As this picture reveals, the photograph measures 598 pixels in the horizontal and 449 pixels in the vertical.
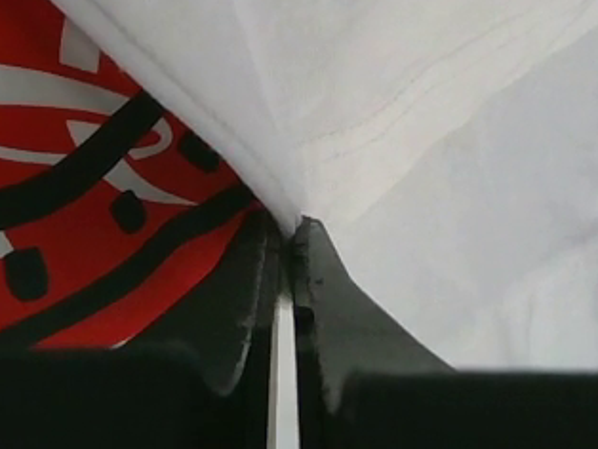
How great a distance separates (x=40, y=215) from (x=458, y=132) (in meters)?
0.107

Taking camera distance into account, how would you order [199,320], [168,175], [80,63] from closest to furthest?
[199,320]
[80,63]
[168,175]

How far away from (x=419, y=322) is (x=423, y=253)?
0.024 m

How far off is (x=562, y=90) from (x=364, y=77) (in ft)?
0.269

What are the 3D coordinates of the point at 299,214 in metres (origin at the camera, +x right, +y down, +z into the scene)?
(0.000, -0.002, 0.154)

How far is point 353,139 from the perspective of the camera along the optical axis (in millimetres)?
162

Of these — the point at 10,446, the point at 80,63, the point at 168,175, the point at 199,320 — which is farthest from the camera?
the point at 168,175

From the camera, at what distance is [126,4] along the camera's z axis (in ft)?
0.371

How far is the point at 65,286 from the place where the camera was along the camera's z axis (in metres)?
0.135

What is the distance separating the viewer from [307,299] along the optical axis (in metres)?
0.101

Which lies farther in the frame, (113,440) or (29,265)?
(29,265)

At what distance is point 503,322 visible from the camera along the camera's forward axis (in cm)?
24.7

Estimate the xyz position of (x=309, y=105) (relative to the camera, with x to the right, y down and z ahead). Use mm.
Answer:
(2, -24, 150)

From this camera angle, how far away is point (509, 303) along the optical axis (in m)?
0.244

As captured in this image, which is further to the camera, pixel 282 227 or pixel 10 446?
pixel 282 227

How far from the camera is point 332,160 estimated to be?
0.529 feet

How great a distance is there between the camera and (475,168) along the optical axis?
0.658 feet

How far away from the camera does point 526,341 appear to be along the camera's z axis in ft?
0.863

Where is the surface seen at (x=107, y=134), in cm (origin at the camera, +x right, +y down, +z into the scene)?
(-3.3, -1.5, 12.5)

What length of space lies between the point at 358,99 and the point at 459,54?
0.102ft

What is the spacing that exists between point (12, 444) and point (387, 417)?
16mm

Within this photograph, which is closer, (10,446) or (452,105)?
(10,446)
